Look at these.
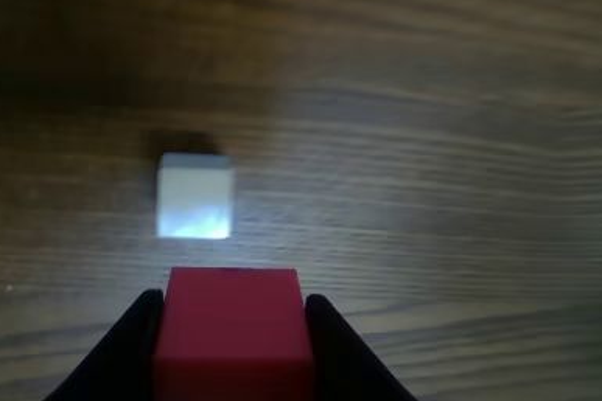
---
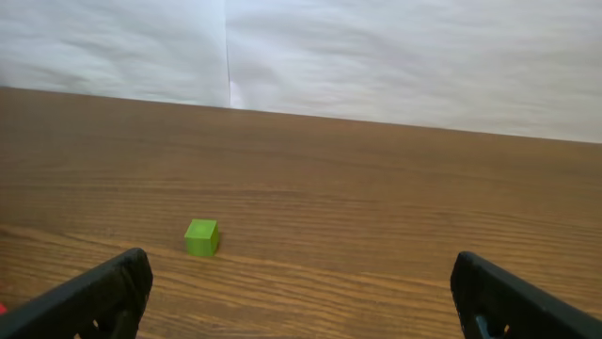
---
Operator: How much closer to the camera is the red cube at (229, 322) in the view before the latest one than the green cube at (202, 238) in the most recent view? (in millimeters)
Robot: 221
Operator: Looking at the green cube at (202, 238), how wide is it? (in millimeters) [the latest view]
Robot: 33
